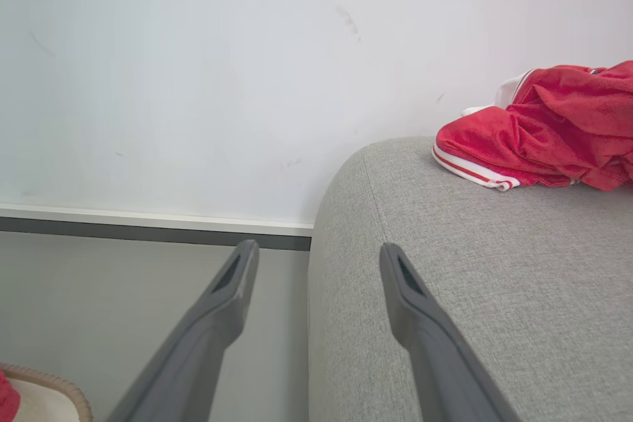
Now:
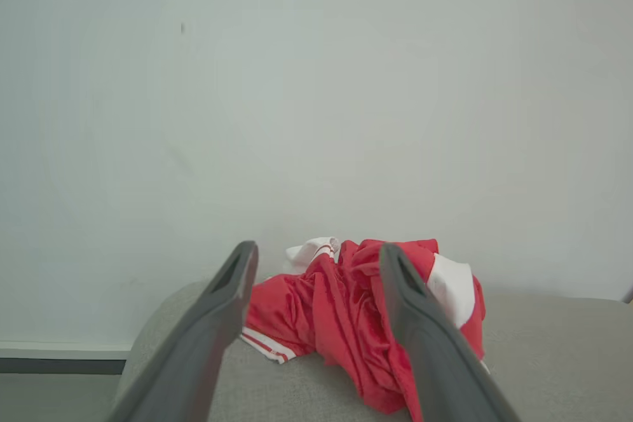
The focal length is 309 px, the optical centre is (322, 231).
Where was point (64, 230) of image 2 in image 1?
[239, 110]
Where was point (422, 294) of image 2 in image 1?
on the gripper
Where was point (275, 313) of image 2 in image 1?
[498, 136]
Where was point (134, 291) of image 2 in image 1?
[296, 173]
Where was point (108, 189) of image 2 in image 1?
[277, 62]
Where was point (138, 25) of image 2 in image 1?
out of view
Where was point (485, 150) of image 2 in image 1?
out of view
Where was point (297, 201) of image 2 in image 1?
[463, 61]
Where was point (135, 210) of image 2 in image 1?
[299, 84]
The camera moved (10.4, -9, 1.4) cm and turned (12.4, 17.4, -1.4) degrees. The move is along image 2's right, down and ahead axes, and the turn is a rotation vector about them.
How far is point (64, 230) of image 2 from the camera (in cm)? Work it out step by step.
Match in image 1: (239, 110)
Lens distortion: too large to triangulate
Depth ~ 43.2 cm
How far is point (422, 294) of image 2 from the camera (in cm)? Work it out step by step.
Match in image 1: it moves with the camera, so can't triangulate
Depth ~ 8.4 cm
